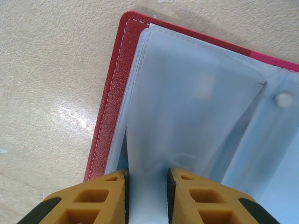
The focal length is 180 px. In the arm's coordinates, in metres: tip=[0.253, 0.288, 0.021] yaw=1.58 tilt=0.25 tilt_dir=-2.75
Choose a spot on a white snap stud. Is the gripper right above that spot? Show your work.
White snap stud: pixel (283, 99)
Spot straight below the gripper: (150, 173)
Offset right in the picture: about 0.063 m
Offset up in the picture: about 0.040 m
Picture right, in the arm's axes = (cos(yaw), sin(yaw)) = (cos(1.58), sin(1.58)) = (-0.009, 1.000)
Picture up, in the arm's axes = (-sin(yaw), cos(yaw)) = (-1.000, -0.009)
Move = offset right * picture right + offset up * picture up = 0.063 * (-0.009, 1.000) + 0.040 * (-1.000, -0.009) = (-0.041, 0.063) m
Goal = tip + move = (0.253, 0.288) + (-0.041, 0.063) = (0.212, 0.351) m
Length of the move = sqrt((-0.041)^2 + 0.063^2) = 0.075 m
Lined up (within 0.02 m)? 0.075 >= 0.02, so no
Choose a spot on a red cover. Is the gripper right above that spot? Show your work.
Red cover: pixel (109, 93)
Spot straight below the gripper: (150, 173)
Offset right in the picture: about -0.022 m
Offset up in the picture: about 0.042 m
Picture right, in the arm's axes = (cos(yaw), sin(yaw)) = (cos(1.58), sin(1.58)) = (-0.009, 1.000)
Picture up, in the arm's axes = (-sin(yaw), cos(yaw)) = (-1.000, -0.009)
Move = offset right * picture right + offset up * picture up = -0.022 * (-0.009, 1.000) + 0.042 * (-1.000, -0.009) = (-0.042, -0.022) m
Goal = tip + move = (0.253, 0.288) + (-0.042, -0.022) = (0.211, 0.266) m
Length of the move = sqrt((-0.042)^2 + (-0.022)^2) = 0.047 m
Lined up (within 0.02 m)? 0.047 >= 0.02, so no
